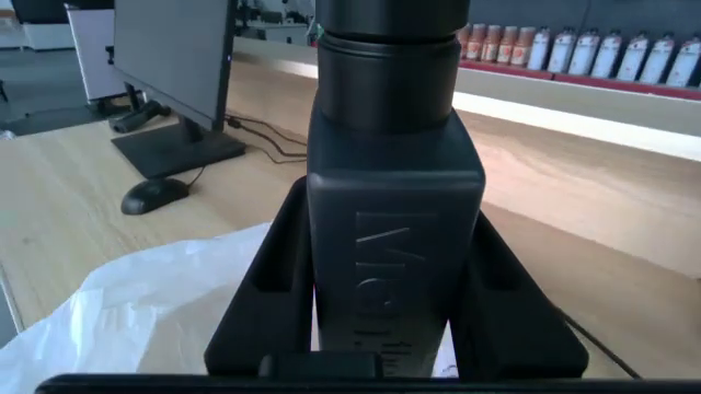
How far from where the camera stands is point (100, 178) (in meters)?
0.571

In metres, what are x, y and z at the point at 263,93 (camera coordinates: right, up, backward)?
(-0.177, 0.213, -0.735)

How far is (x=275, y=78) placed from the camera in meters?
0.688

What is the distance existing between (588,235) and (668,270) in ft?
0.273

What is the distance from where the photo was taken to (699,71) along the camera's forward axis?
1363 millimetres

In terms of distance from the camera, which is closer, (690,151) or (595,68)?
(690,151)

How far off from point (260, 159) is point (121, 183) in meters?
0.221

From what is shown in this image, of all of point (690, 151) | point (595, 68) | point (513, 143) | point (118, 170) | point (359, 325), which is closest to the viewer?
point (359, 325)

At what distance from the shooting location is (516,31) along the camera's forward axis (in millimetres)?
1657

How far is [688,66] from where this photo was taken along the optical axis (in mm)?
1351

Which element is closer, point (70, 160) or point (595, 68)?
point (70, 160)

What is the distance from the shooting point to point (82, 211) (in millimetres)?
493

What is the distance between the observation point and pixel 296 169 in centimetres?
60.3

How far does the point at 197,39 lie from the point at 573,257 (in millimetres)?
587

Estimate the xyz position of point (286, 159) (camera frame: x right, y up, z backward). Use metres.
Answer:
(-0.112, 0.066, -0.635)

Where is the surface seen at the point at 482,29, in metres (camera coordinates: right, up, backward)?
(0.649, 0.816, -1.724)

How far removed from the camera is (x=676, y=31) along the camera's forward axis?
144.7 cm

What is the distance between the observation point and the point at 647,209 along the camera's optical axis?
38.5cm

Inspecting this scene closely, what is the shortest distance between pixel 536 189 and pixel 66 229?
0.609 m

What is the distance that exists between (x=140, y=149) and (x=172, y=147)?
5.6 centimetres

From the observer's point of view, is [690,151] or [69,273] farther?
[69,273]

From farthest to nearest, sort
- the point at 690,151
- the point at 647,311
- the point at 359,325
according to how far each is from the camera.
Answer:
the point at 647,311
the point at 690,151
the point at 359,325

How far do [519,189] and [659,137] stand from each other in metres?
0.208
